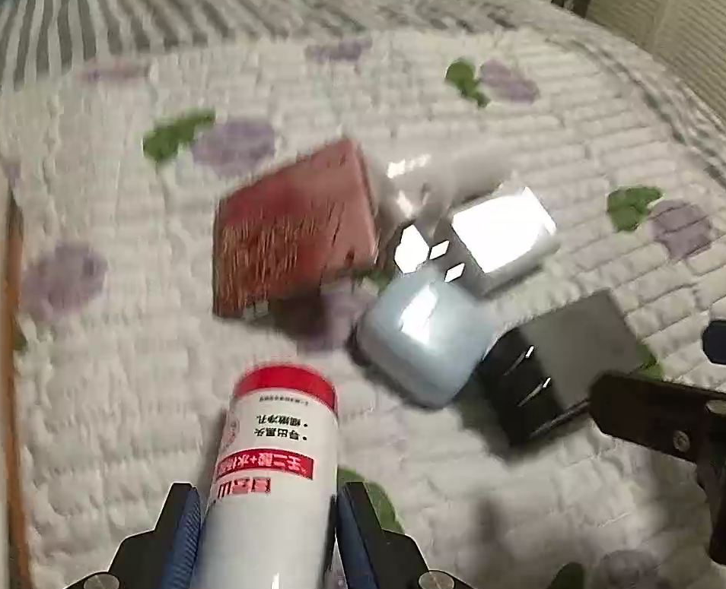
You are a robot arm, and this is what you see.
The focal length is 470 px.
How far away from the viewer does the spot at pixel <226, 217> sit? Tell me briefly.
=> The depth is 7.9 in.
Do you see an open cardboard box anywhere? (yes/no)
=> no
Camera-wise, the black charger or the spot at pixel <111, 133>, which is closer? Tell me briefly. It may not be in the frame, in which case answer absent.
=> The black charger is nearer.
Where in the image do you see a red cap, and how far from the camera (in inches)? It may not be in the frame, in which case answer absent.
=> <288, 381>, 5.2 in
